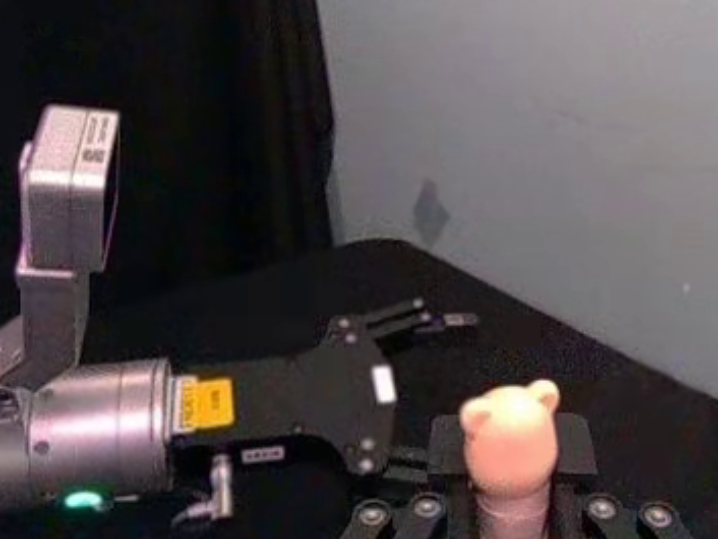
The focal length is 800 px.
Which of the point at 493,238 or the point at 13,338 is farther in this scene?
the point at 493,238

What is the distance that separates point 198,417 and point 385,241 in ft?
1.873

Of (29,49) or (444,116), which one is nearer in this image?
(444,116)

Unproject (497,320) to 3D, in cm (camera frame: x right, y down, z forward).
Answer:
(12.3, 4.5, 70.9)

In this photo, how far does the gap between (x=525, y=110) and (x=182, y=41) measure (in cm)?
45.9

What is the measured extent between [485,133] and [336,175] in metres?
0.331

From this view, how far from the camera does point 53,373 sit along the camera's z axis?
0.323 m

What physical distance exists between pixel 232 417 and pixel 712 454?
0.319m

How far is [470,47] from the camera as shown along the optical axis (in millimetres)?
709

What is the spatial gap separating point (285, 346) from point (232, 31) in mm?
437

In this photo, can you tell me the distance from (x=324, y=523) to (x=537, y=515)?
369 millimetres

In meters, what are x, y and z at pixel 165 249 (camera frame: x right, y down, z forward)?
(-0.227, -0.027, 1.002)

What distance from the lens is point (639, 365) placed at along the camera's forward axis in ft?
2.008

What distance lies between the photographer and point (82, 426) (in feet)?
1.145

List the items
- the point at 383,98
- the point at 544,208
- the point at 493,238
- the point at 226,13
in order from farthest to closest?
the point at 226,13
the point at 383,98
the point at 493,238
the point at 544,208

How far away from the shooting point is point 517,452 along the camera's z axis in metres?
0.139

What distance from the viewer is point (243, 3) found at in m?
0.934

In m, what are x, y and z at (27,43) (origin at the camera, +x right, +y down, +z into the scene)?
(-0.345, -0.238, 0.870)

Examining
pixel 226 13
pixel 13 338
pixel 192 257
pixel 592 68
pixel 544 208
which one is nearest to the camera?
pixel 13 338

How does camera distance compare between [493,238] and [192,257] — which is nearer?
[493,238]

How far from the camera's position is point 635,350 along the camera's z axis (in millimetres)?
629

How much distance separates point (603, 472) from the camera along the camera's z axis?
1.655 feet

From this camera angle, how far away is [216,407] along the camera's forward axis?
1.206 feet
